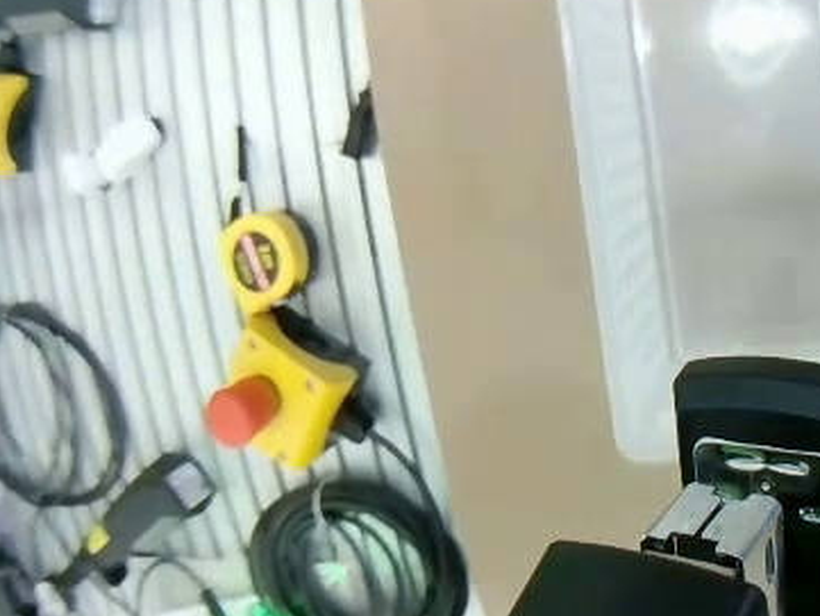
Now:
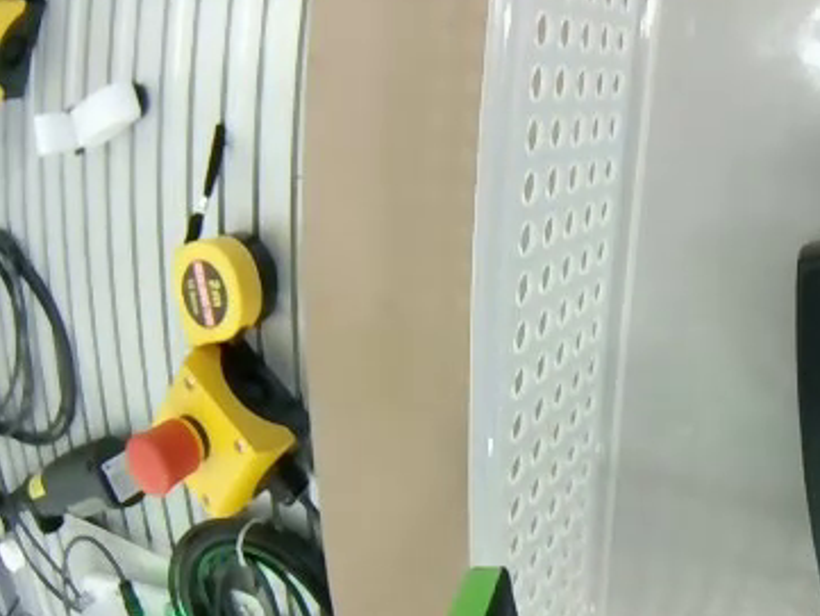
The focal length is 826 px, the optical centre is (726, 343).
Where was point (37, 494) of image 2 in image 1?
[99, 545]
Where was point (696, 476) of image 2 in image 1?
[727, 196]
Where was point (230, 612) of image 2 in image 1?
[315, 589]
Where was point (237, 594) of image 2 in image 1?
[319, 567]
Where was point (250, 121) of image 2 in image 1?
[268, 114]
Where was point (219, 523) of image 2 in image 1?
[290, 498]
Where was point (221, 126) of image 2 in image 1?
[241, 127]
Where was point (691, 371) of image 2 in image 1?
[705, 114]
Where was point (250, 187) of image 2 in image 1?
[277, 175]
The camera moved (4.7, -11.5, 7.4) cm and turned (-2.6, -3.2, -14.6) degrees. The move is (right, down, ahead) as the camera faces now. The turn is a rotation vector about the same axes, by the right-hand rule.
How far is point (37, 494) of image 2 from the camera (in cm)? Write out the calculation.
Match in image 1: (99, 545)
Lens distortion: too large to triangulate
Depth by eye ≈ 50.4 cm
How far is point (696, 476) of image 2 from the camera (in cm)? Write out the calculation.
Match in image 1: (727, 196)
Lens distortion: small
Without the rotation = (727, 196) rotated by (2.6, 3.2, 14.6) degrees = (815, 168)
Disparity in y = 168 − 476 = -308 px
Pixels from centre = 168 − 343 = -175 px
Depth = (focal length × move down − pixels from centre × move ahead) ÷ disparity = (826 × (-11.5) − (-175) × 7.4) ÷ (-308) = (-9499 − (-1295)) ÷ (-308) = -8204 ÷ (-308) = 26.6 cm
